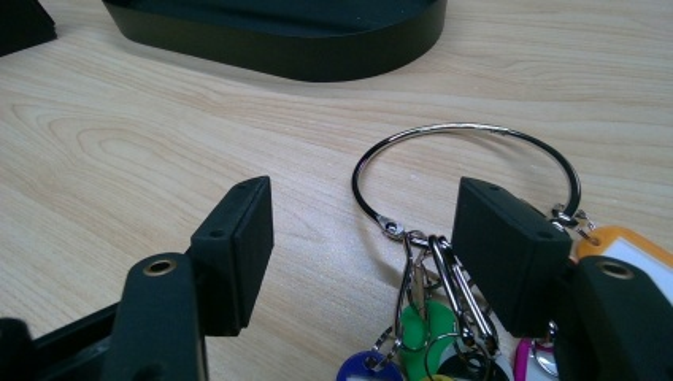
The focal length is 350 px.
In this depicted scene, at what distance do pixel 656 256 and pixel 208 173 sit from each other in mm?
190

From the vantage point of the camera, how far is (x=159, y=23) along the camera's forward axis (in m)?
0.244

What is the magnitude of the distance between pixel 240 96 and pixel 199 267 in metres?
0.169

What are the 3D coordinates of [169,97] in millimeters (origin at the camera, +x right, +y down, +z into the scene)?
(-109, -61, 225)

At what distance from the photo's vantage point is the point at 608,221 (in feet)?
0.457

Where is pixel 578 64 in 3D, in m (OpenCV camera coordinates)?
(0.145, -0.075, 0.204)

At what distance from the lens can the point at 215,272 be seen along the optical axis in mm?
70

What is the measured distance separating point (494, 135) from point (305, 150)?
97mm

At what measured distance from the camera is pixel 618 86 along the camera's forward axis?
18.8 cm

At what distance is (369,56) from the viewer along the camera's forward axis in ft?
0.664

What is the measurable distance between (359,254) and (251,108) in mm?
118

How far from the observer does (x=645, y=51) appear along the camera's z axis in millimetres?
205

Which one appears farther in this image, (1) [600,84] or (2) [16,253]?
(1) [600,84]

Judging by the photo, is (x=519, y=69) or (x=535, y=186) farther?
(x=519, y=69)

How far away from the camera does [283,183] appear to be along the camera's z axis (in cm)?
16.9

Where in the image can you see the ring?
(467, 124)

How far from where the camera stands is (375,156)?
0.174 meters

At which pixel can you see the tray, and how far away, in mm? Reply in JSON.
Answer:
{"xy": [302, 54], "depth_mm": 204}

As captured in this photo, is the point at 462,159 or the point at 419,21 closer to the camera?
the point at 462,159
